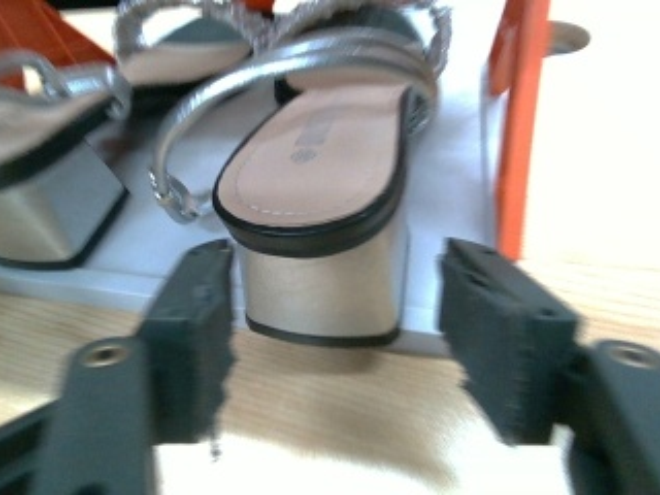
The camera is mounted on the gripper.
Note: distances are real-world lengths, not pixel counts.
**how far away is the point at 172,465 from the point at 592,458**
11.1 cm.

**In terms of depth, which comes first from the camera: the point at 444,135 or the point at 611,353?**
The point at 611,353.

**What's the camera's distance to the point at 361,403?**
14.2 cm.

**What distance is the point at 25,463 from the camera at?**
5.5 cm.

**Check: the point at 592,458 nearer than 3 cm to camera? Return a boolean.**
False

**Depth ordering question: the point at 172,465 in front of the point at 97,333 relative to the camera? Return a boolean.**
True

